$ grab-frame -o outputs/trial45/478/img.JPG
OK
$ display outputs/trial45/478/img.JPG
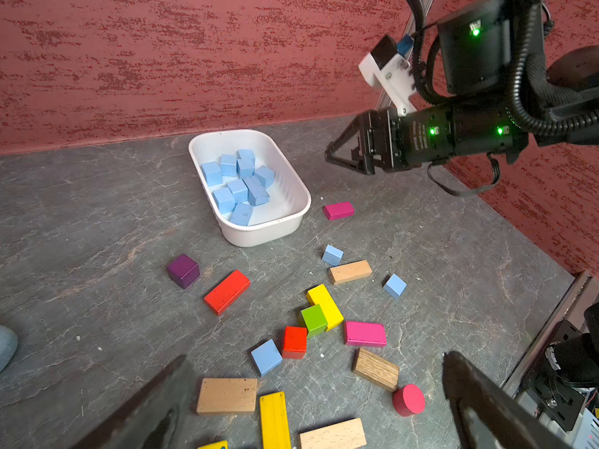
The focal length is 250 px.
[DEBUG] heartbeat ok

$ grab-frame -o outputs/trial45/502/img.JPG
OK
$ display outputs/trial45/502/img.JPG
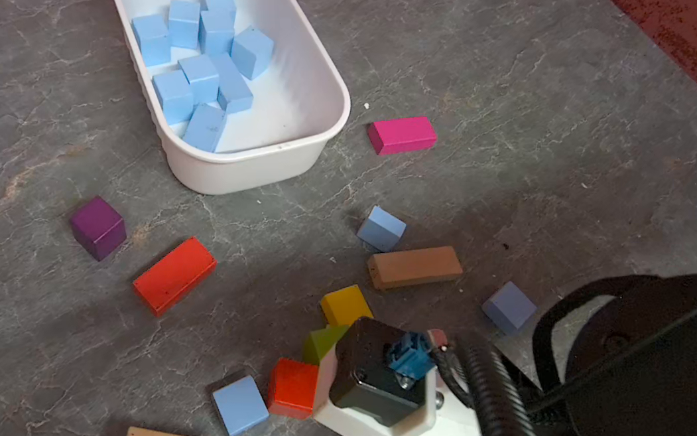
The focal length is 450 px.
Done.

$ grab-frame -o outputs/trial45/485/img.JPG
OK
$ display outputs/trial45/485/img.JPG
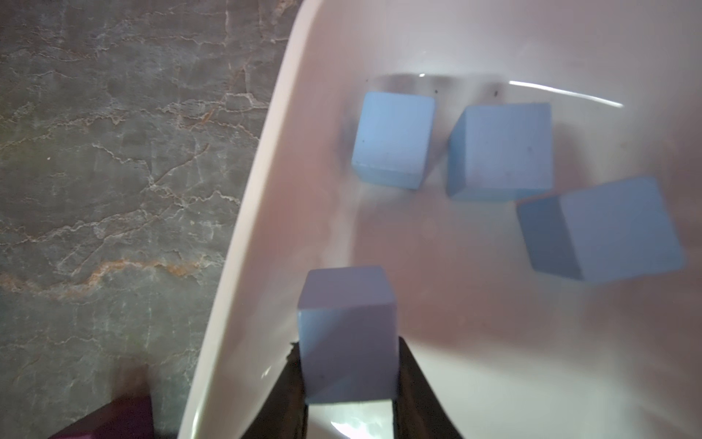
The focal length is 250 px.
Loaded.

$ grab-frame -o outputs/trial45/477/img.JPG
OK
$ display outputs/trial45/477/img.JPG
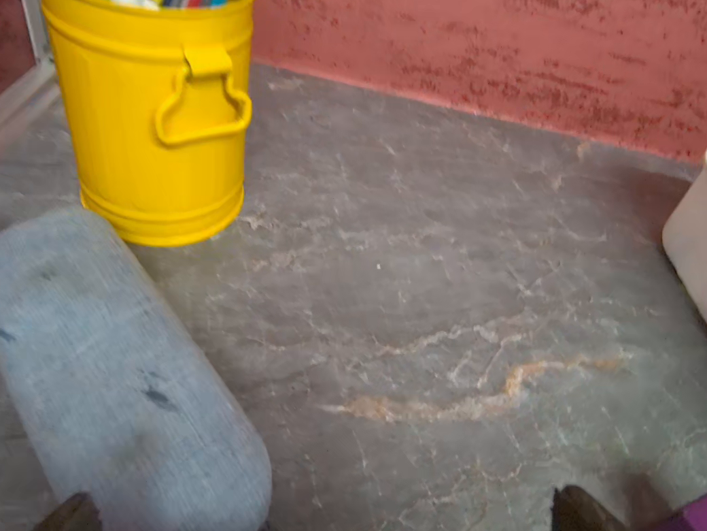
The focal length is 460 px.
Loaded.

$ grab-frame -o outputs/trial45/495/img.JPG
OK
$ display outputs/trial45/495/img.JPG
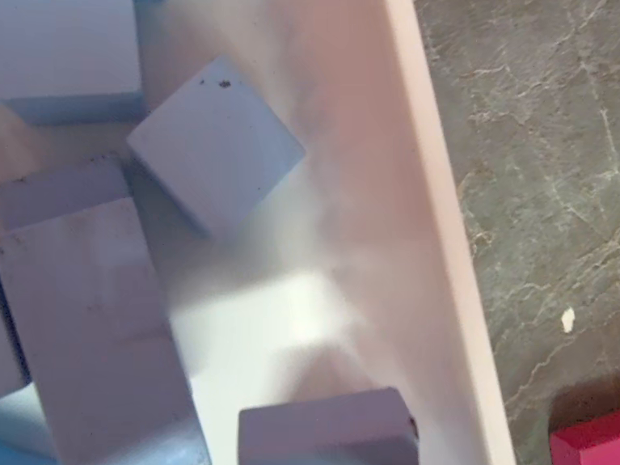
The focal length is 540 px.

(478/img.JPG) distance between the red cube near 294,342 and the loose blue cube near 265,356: 4 cm
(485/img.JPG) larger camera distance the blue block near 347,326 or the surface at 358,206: the surface at 358,206
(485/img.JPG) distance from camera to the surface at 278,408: 6 cm
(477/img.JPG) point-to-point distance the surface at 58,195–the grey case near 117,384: 15 cm
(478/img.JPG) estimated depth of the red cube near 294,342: 33 cm
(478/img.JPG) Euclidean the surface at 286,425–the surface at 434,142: 33 cm
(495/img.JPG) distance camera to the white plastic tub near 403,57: 10 cm
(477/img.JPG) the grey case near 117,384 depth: 15 cm
